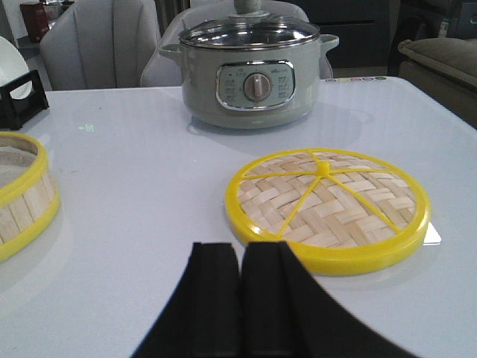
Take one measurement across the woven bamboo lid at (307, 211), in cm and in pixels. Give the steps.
Real span ≈ 20.5 cm
Edges: (227, 211), (429, 211)
Span in the image = 429 - 227 = 202 px
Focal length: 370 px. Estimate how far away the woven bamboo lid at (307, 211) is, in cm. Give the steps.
Depth = focal length · real span / span in the image = 370 · 20.5 / 202 = 37.5 cm
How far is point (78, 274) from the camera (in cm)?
34.6
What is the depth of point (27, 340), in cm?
28.6
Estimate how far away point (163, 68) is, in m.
0.927
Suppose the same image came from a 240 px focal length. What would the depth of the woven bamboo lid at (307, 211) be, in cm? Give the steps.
Depth = focal length · real span / span in the image = 240 · 20.5 / 202 = 24.4 cm
